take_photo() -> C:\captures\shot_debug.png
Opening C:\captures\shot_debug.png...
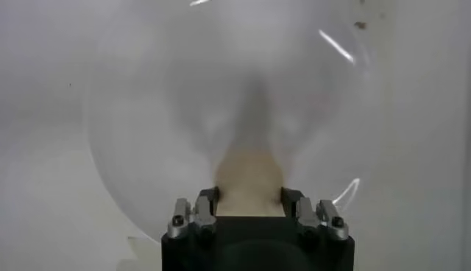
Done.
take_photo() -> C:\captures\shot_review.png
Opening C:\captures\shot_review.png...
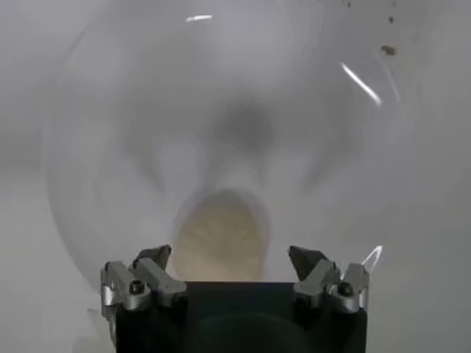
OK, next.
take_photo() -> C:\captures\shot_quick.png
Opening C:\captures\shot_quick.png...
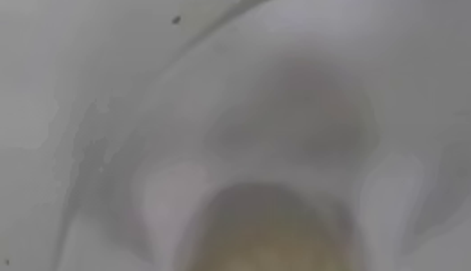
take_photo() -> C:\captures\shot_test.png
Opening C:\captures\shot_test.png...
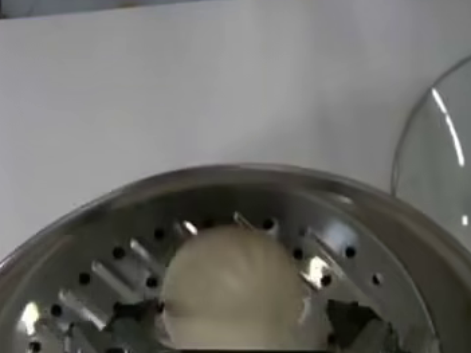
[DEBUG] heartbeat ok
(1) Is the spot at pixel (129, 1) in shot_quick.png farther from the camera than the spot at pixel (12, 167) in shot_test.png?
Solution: no
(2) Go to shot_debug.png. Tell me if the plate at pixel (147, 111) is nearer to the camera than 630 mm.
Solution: yes
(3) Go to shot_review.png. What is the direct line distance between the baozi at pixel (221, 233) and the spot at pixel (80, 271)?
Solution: 126 mm
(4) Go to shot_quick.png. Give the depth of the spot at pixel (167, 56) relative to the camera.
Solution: 276 mm
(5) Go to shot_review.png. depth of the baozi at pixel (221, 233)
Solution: 285 mm
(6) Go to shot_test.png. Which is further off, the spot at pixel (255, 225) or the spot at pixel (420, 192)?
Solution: the spot at pixel (420, 192)
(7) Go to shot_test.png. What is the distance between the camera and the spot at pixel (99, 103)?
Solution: 382 mm
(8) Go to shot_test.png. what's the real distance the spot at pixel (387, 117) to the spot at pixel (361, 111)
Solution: 27 mm
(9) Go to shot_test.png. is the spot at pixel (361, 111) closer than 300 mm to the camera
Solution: no
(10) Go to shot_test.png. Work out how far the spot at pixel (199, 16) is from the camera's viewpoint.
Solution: 403 mm
